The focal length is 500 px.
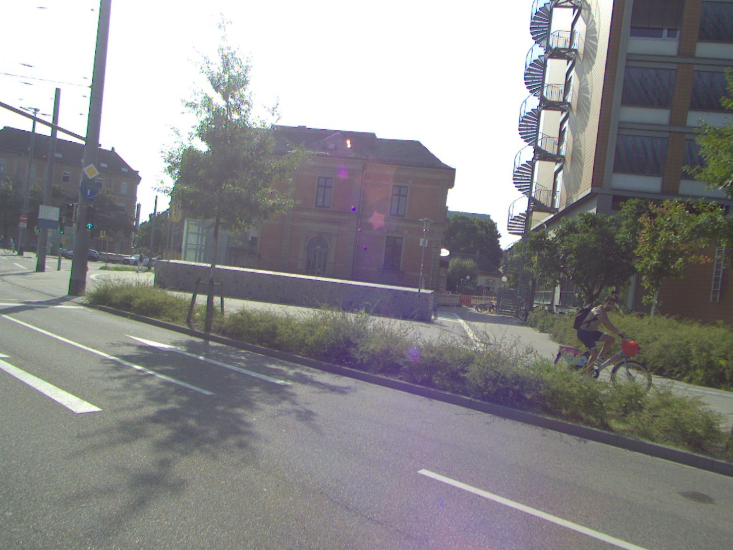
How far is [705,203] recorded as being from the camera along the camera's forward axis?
7082 mm

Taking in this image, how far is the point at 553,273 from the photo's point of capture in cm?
2627

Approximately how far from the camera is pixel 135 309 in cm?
1456

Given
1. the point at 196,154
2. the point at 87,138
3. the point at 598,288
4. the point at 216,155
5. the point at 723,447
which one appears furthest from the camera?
the point at 598,288

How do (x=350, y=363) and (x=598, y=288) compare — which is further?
(x=598, y=288)

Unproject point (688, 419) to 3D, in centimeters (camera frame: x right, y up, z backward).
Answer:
(406, -175, -614)

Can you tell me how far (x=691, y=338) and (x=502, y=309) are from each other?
23.8 meters

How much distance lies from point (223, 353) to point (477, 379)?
4.89m

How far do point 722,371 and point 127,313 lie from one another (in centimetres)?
1499

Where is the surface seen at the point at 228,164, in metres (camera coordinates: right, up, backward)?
(-3.19, 2.46, -11.68)

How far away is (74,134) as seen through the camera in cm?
1764

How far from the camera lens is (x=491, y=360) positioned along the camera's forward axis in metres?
7.96

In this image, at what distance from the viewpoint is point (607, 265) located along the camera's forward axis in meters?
23.0

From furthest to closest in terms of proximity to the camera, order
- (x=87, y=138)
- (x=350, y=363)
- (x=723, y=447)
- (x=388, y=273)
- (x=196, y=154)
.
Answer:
(x=388, y=273)
(x=87, y=138)
(x=196, y=154)
(x=350, y=363)
(x=723, y=447)

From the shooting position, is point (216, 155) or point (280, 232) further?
point (280, 232)

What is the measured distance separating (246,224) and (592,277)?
1929cm

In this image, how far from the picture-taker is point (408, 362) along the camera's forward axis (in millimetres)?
8548

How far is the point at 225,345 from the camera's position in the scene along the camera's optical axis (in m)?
10.6

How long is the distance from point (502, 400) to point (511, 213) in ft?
101

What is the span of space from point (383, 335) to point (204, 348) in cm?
358

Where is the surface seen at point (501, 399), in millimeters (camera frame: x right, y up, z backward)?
(2050, -1810, -7434)

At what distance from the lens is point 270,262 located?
42538 millimetres

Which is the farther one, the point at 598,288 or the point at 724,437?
the point at 598,288
